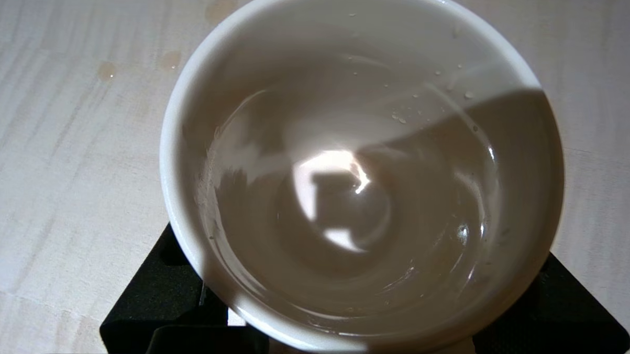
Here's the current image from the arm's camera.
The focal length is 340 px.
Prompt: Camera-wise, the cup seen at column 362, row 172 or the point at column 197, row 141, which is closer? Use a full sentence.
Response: Measured from the camera, the closer of the cup seen at column 362, row 172 and the point at column 197, row 141 is the point at column 197, row 141.

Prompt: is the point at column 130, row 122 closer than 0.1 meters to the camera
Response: no

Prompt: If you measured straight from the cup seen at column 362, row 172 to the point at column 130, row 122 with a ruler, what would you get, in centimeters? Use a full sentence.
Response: The segment joining the cup seen at column 362, row 172 and the point at column 130, row 122 has a length of 13.9 centimeters.

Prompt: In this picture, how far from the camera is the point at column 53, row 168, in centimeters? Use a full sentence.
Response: In camera coordinates, the point at column 53, row 168 has a depth of 19.0 centimeters.

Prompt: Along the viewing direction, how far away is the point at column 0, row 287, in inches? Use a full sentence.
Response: The distance from the camera to the point at column 0, row 287 is 7.2 inches.

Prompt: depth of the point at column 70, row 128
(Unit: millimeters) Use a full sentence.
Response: Looking through the camera, the point at column 70, row 128 is about 192 millimeters away.

